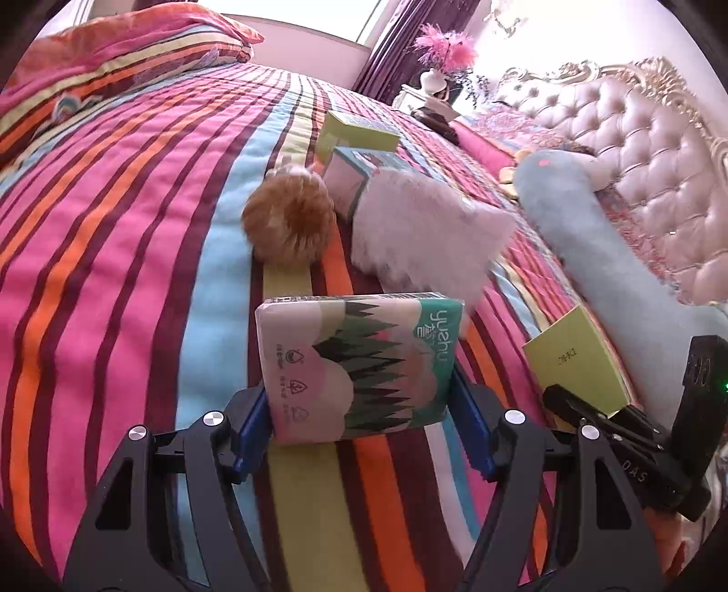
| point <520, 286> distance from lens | 307 mm |
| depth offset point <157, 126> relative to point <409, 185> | 42 mm |
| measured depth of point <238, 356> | 117 mm |
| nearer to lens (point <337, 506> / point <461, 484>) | point <337, 506> |
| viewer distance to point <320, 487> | 94 mm |
